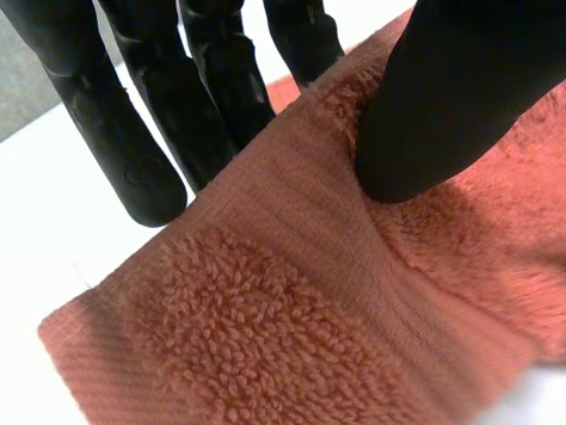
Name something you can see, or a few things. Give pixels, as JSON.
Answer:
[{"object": "terry cloth", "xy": [314, 334]}]

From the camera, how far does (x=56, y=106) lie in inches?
24.14

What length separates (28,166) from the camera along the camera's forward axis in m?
0.492

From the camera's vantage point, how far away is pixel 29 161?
0.500 metres

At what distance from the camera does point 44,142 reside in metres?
0.526
